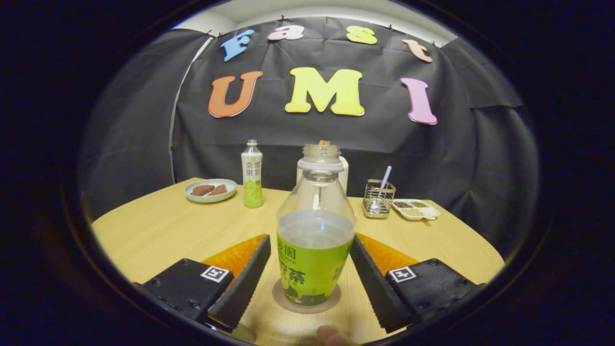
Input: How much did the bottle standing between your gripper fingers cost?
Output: I can't tell its price from the photo.
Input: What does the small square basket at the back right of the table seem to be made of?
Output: Metal wire
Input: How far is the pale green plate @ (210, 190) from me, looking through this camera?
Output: 49.7 centimetres.
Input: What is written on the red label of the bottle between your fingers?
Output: Its label is green, not red.
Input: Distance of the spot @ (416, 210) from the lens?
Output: 39.3 centimetres.
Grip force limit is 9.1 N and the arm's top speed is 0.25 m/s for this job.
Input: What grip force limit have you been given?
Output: 9.1 N
